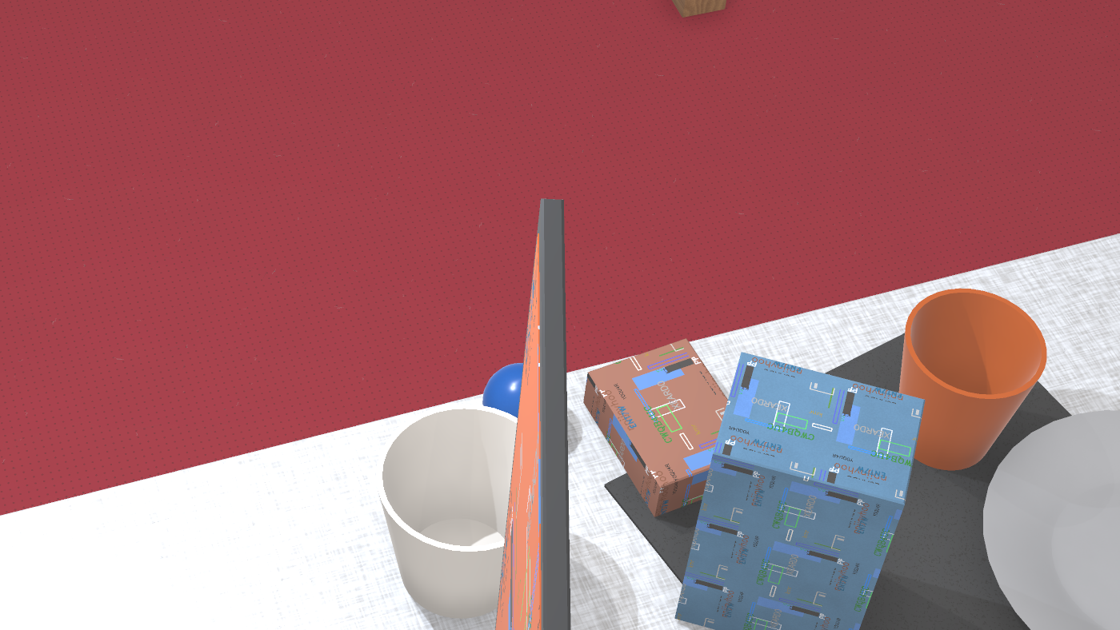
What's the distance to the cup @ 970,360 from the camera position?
It's 45 inches away.
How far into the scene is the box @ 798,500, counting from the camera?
It's about 38 inches away.
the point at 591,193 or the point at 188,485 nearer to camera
The point at 188,485 sits closer.
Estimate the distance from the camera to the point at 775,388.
39 inches or so.
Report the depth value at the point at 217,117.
Maybe 94 inches.
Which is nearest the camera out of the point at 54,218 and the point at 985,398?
The point at 985,398 is nearer.
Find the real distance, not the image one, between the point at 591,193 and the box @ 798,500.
Roughly 55 inches in a straight line.
